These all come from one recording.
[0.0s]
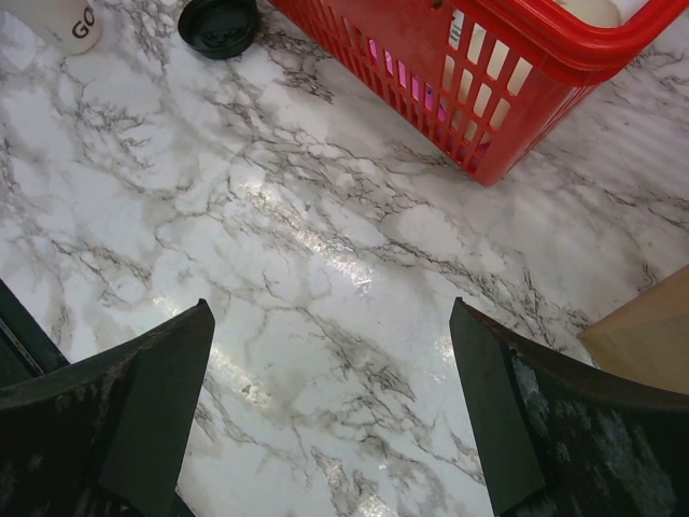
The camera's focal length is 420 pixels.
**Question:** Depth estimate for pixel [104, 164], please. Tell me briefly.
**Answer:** 46.5 centimeters or so.

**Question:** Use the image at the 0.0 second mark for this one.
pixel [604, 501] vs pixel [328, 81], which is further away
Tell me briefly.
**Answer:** My answer is pixel [328, 81].

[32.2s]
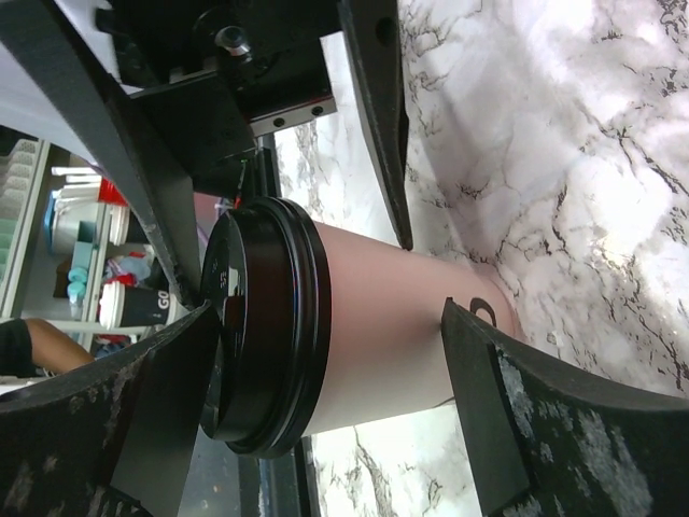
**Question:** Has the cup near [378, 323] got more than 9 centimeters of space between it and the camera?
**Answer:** yep

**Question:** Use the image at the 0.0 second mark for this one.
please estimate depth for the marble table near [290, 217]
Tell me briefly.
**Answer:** Maybe 42.4 centimeters.

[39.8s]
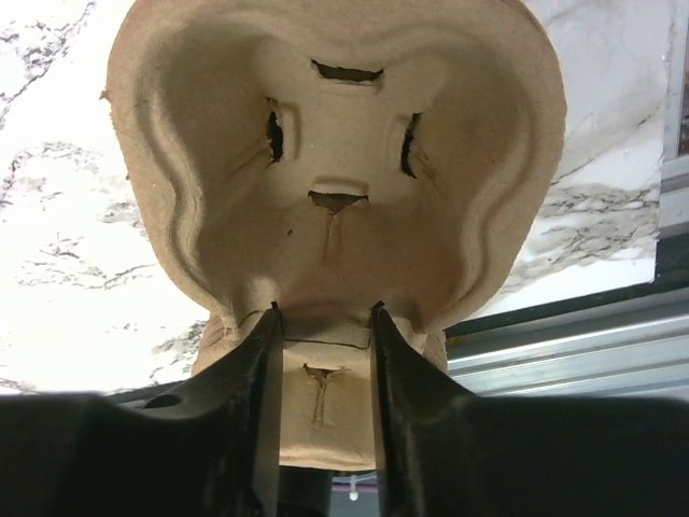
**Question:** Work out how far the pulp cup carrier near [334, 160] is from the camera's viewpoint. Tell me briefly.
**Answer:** Around 15.4 centimeters.

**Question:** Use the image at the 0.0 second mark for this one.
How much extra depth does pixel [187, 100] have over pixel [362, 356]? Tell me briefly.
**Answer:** Depth difference is 8.5 centimeters.

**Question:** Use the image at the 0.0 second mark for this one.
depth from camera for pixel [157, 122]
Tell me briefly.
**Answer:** Estimated at 46.9 centimeters.

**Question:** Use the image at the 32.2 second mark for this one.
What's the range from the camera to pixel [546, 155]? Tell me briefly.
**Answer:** The depth is 18.1 centimeters.

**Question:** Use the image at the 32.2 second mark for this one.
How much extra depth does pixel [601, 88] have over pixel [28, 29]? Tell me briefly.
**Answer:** Just about 3.2 centimeters.

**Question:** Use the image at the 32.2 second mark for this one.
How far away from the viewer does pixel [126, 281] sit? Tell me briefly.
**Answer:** 195.2 centimeters from the camera.

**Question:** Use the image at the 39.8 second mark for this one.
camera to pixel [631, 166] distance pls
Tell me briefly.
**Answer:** The camera is 17.2 centimeters from pixel [631, 166].

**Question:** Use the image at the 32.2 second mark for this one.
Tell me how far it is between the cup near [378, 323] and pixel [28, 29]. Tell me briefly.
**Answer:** Around 14.5 centimeters.

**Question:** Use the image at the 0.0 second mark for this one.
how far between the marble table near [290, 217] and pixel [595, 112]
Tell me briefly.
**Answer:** Somewhere around 31.8 centimeters.

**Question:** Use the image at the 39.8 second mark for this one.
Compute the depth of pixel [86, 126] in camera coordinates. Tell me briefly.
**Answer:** 17.4 centimeters, roughly.

